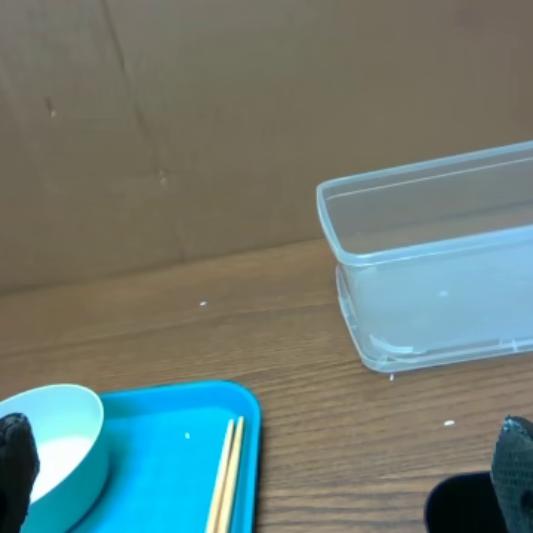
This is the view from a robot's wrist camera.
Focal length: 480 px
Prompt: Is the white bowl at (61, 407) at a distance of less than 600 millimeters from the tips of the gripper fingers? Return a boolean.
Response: True

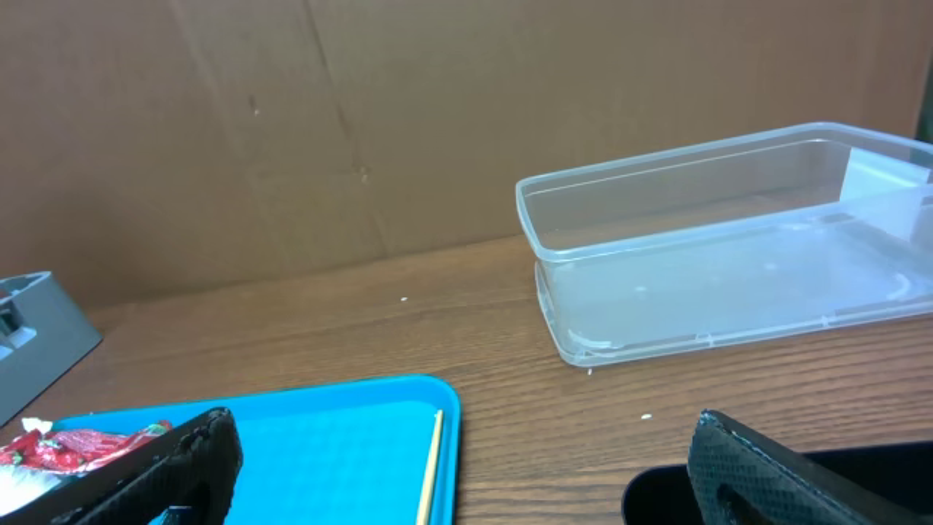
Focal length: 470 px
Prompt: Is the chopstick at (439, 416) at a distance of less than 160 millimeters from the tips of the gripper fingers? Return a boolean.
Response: False

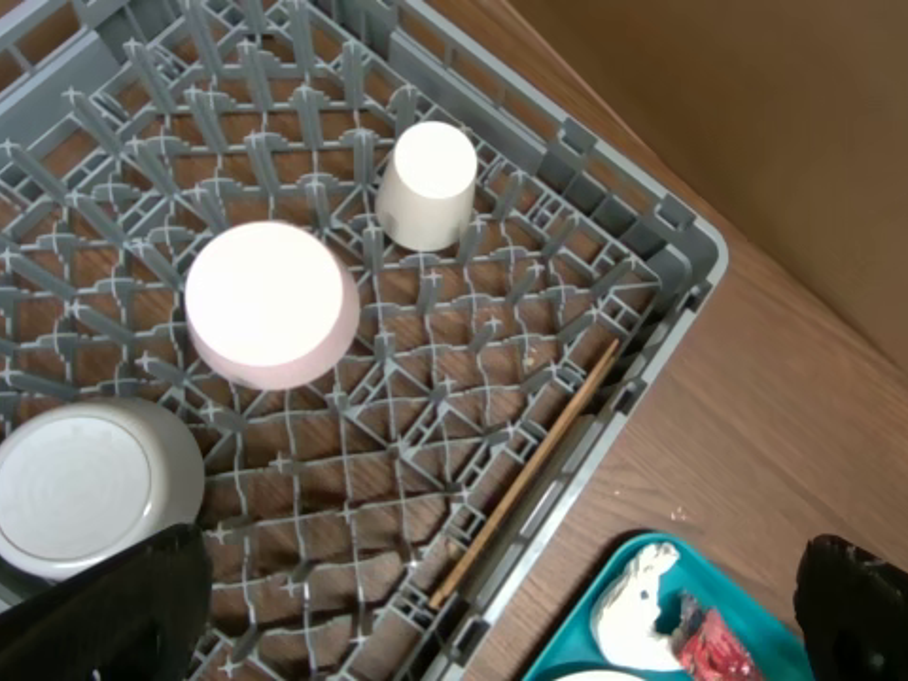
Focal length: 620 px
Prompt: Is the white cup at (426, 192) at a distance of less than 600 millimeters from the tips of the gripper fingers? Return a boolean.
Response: True

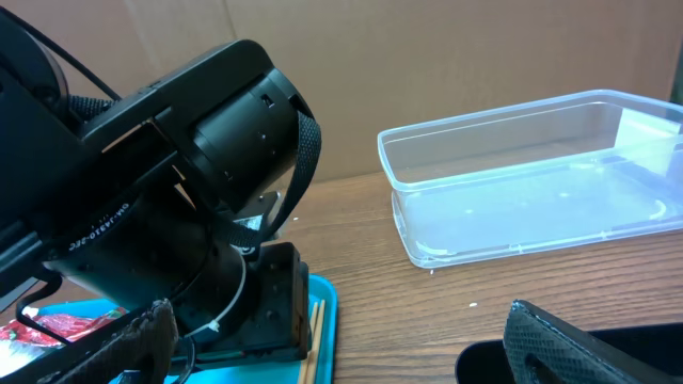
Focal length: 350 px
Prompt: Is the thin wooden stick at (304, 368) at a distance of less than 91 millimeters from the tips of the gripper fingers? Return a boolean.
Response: False

